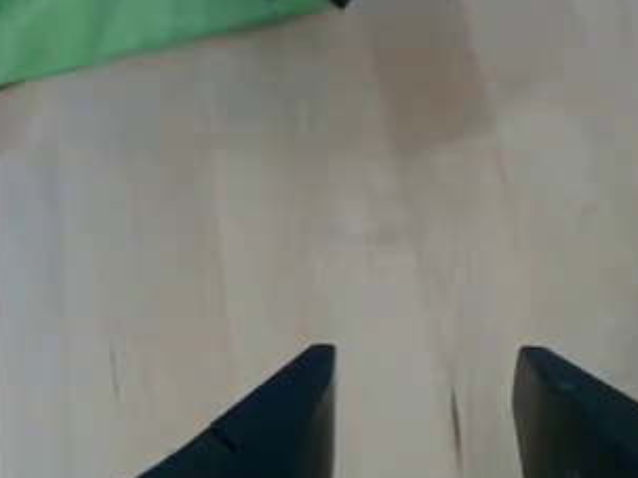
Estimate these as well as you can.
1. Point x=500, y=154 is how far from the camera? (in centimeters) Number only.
30.1
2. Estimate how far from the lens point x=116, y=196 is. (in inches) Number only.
14.7
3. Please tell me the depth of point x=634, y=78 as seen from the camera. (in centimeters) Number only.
28.6
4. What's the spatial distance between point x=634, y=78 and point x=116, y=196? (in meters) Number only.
0.263
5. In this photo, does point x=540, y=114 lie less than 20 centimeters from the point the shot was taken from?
no
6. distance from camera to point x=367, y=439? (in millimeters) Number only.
291
